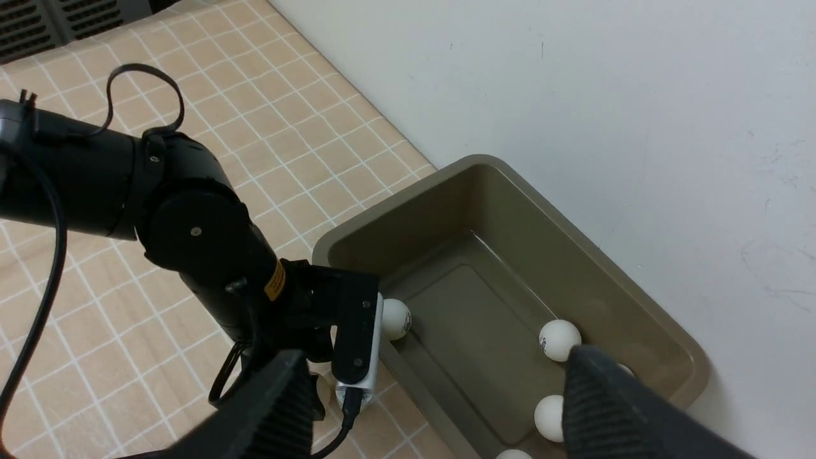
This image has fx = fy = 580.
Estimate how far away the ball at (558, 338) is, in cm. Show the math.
Physical size ≈ 3.9 cm
Edges: (545, 354), (571, 324)
Size in pixels = √((571 − 545)² + (354 − 324)²) = 40 px
Distance = focal length × physical size ÷ size in pixels = 580 × 3.9 ÷ 40 = 56.5 cm
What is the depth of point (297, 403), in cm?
10.4
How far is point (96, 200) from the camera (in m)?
0.288
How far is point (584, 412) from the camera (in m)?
0.105
